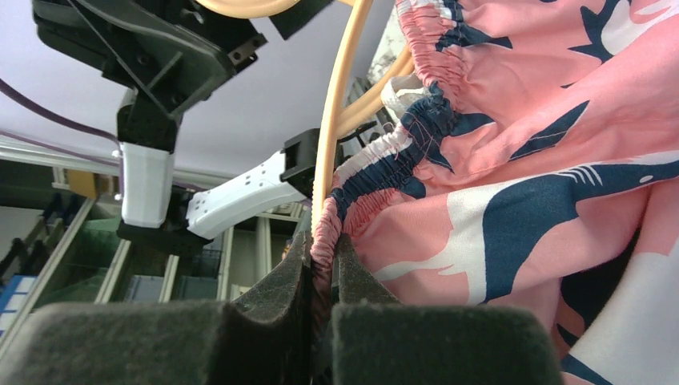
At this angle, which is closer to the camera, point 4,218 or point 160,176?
point 160,176

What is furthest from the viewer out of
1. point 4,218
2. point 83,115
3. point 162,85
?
point 4,218

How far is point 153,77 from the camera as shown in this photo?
0.731 feet

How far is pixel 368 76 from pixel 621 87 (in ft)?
1.809

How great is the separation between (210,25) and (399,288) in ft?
0.800

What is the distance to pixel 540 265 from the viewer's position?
132 mm

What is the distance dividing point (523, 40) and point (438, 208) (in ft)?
0.306

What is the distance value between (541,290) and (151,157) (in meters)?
0.404

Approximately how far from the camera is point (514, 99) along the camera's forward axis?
0.159 metres

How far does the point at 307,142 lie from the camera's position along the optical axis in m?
0.451

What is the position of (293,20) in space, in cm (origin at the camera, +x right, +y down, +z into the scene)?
(-3.4, -12.4, 24.5)

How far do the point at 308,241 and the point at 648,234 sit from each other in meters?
0.137

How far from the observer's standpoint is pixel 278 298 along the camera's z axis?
0.079 metres

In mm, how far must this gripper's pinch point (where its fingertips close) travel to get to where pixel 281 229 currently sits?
3004

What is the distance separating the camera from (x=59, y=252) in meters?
2.307

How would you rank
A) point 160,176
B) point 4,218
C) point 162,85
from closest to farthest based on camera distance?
point 162,85 < point 160,176 < point 4,218

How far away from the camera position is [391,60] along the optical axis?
56.8cm

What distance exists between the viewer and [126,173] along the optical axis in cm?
41.7

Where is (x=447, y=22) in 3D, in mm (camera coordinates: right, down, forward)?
(47, -77, 154)

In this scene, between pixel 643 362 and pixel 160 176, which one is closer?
pixel 643 362

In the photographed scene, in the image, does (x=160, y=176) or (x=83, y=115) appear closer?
(x=160, y=176)

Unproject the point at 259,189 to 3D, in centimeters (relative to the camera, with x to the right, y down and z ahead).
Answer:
(-11.2, -0.7, 47.3)

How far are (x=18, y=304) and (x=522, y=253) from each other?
284.7 centimetres

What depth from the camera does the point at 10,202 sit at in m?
2.609

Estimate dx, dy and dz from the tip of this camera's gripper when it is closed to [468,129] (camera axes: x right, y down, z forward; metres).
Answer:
(0.061, -0.048, 0.004)

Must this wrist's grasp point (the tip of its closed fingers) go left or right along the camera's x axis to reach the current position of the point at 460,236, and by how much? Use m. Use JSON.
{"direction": "right", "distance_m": 0.053}

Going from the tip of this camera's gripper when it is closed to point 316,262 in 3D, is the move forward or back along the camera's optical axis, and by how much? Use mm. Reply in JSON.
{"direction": "back", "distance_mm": 41}
